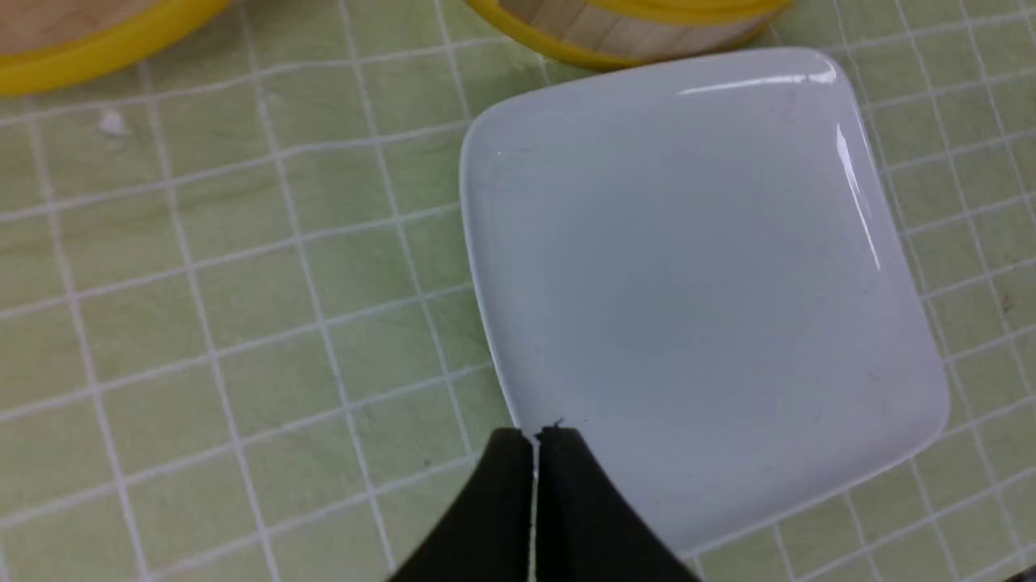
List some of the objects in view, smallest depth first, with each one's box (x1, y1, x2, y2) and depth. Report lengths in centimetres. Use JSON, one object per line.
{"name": "yellow bowl", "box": [0, 0, 230, 96], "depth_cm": 27.2}
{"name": "yellow bowl", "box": [467, 0, 791, 70], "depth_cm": 36.5}
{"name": "white square plate", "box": [461, 48, 949, 551], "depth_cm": 39.0}

